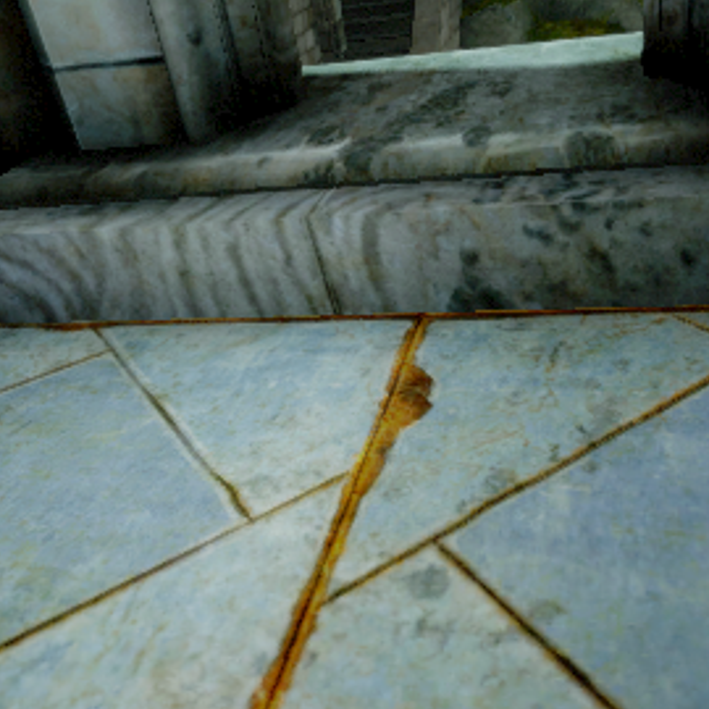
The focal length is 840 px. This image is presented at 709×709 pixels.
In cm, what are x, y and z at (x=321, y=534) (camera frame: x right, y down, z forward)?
(-3, 18, 82)

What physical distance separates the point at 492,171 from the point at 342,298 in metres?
0.27

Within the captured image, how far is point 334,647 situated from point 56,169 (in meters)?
1.04

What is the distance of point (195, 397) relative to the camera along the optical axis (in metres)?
1.09

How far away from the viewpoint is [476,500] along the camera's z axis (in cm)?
82

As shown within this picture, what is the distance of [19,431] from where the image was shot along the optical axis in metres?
1.09

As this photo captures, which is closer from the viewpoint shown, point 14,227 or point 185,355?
point 185,355

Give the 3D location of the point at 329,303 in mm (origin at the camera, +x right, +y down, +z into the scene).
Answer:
(-32, -70, 1223)

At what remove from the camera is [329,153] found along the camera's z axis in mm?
1279

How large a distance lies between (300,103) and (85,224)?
0.49m

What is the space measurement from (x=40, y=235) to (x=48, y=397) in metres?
0.27

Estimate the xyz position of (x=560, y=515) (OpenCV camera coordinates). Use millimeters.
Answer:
(198, 156, 782)

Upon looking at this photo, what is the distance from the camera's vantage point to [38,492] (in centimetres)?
97

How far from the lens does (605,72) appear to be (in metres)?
1.43

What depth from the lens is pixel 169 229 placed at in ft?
4.03

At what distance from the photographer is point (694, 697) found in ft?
1.94

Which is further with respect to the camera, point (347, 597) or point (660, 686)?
point (347, 597)

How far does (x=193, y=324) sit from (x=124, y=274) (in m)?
0.13

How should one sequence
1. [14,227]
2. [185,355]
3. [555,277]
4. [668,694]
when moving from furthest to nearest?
[14,227], [185,355], [555,277], [668,694]

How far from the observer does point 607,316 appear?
1.09m

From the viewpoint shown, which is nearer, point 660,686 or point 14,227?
point 660,686

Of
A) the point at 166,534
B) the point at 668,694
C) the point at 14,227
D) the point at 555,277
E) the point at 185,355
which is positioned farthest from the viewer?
the point at 14,227

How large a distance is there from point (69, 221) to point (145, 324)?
19 cm
